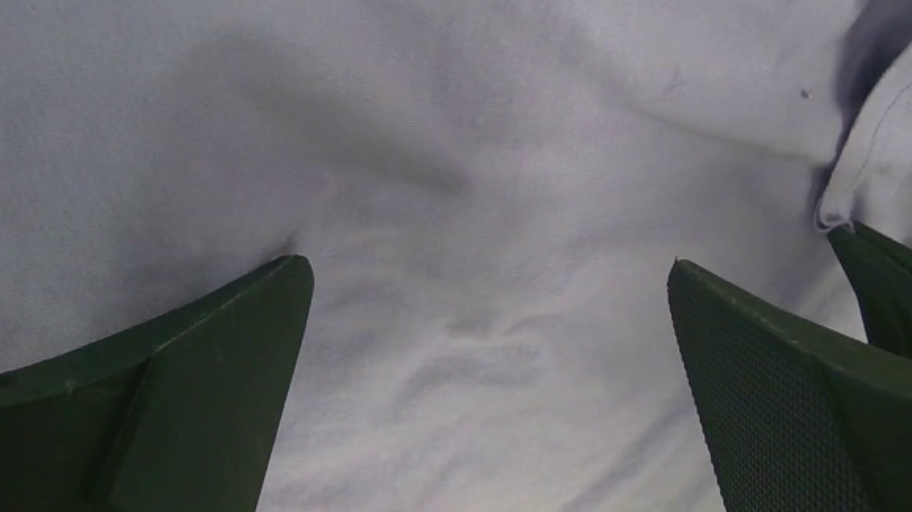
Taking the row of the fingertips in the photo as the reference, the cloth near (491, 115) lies above it.
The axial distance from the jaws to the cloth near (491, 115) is 0.046 metres.
